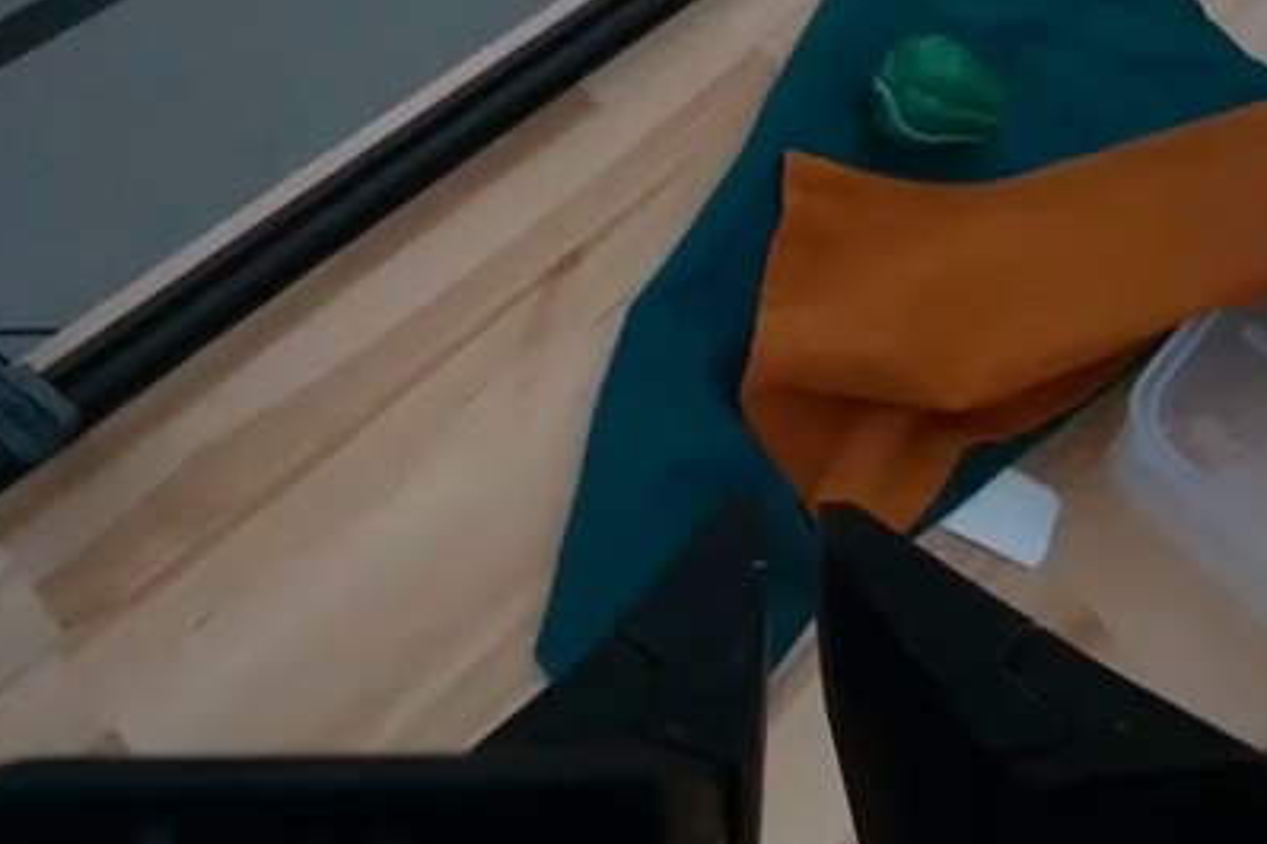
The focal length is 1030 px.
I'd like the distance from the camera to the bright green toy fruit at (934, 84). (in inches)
Approximately 17.1 inches.
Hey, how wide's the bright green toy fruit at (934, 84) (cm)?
Approximately 5.5 centimeters.
